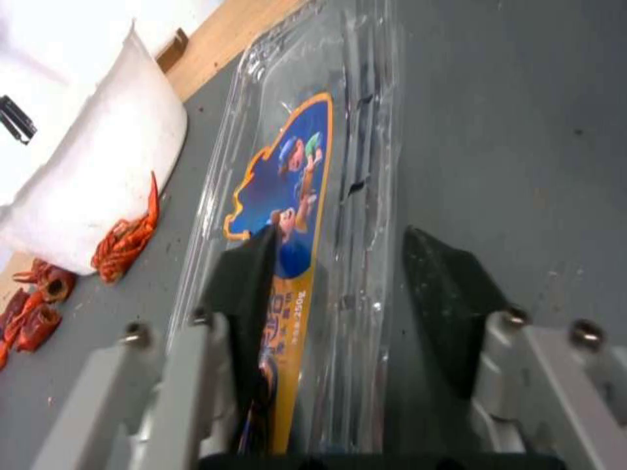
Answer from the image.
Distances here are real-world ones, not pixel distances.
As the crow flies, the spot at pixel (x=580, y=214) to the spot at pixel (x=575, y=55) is 6.0 cm.
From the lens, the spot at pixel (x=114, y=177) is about 27.6 cm away.
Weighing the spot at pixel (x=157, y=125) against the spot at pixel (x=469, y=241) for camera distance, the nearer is the spot at pixel (x=469, y=241).
